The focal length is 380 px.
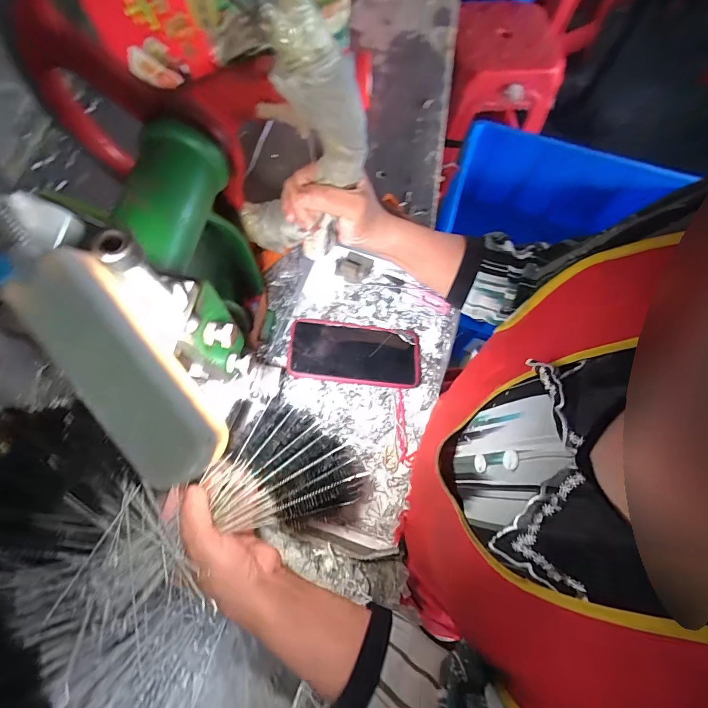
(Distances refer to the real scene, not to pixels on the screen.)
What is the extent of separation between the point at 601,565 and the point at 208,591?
251 mm

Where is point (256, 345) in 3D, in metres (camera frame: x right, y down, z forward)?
(-0.111, -0.010, 0.434)

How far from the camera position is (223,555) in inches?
11.41

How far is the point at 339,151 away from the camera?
0.30m

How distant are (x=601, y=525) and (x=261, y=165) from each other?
0.62 m

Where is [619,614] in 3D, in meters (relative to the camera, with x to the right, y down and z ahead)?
(0.116, 0.113, 0.166)

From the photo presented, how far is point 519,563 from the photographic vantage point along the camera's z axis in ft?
0.66

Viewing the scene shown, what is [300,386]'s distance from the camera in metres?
0.46

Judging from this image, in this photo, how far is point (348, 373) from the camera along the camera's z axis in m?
0.46

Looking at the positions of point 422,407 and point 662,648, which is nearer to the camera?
point 662,648

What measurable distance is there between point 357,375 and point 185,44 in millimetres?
534

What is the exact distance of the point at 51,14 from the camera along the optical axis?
9.94 inches

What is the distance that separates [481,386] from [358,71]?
1.793 feet

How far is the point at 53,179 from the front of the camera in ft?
1.87

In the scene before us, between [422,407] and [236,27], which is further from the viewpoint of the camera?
[422,407]

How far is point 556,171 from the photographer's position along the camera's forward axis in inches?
36.55

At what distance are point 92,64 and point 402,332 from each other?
380mm

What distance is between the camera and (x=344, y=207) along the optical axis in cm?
33.5

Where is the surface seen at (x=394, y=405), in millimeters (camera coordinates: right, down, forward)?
(50, 64, 475)

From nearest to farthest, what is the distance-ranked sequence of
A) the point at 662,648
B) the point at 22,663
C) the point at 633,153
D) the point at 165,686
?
the point at 662,648 → the point at 22,663 → the point at 165,686 → the point at 633,153

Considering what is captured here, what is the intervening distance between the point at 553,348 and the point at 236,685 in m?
0.44

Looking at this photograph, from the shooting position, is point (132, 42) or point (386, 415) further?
point (132, 42)

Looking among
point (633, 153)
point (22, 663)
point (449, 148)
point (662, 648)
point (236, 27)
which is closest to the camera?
point (662, 648)
